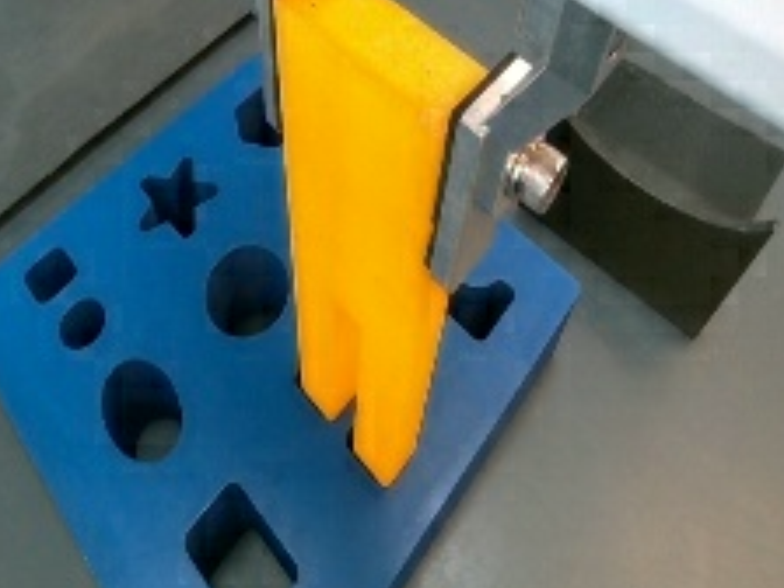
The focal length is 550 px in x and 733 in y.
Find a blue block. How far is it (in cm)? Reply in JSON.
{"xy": [162, 295], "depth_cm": 27.7}
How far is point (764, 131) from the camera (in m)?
0.385
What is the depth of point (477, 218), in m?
0.122
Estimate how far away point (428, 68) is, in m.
0.120
